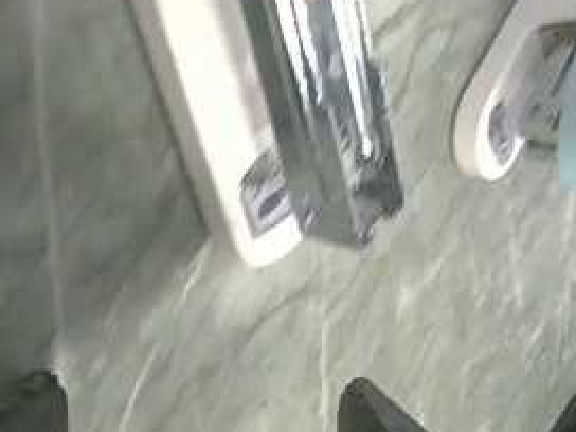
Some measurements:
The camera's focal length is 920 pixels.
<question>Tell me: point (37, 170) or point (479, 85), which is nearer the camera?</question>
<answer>Point (37, 170).</answer>
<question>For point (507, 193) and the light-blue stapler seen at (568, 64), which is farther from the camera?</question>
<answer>Point (507, 193).</answer>
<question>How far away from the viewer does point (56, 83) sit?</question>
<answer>Approx. 13.8 cm.</answer>
